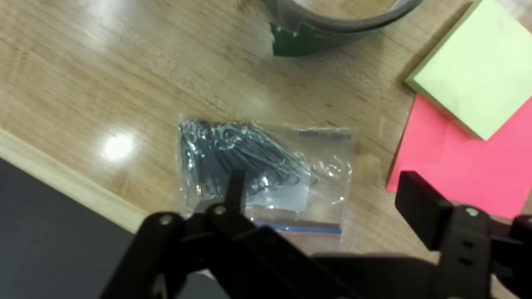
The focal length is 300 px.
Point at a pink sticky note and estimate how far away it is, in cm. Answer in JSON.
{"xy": [477, 170], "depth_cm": 17.3}
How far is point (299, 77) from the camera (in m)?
0.170
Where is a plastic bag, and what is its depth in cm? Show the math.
Pixel: (292, 158)
Opposite edges: (181, 171), (349, 182)
Size in the image = √((349 − 181)² + (182 − 171)²) = 168 px
Real size ≈ 10.3 cm
Depth = focal length × real size ÷ size in the image = 300 × 10.3 ÷ 168 = 18.4 cm
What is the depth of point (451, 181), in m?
0.175
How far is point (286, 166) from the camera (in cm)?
18.2
